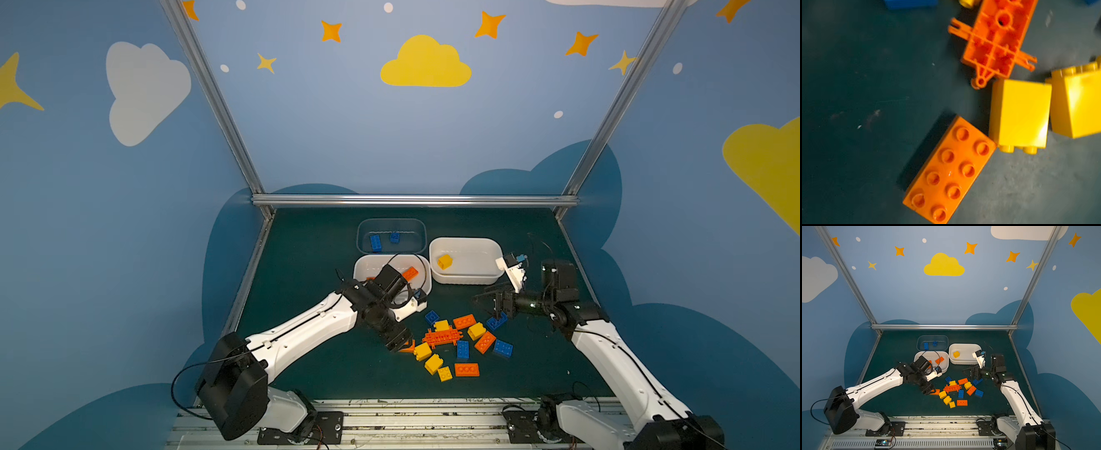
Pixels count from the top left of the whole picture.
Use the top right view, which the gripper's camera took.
Measure the width of the orange brick at (950, 171) from the image. Measure in cm. Roughly is fine. Return JSON.
=> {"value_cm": 3}
What's the camera depth reading for the orange brick at (950, 171)? Measure in cm. Roughly is fine. Return JSON.
=> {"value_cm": 18}
The length of the orange brick at (950, 171) is what? Measure in cm. Roughly is fine. Return JSON.
=> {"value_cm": 6}
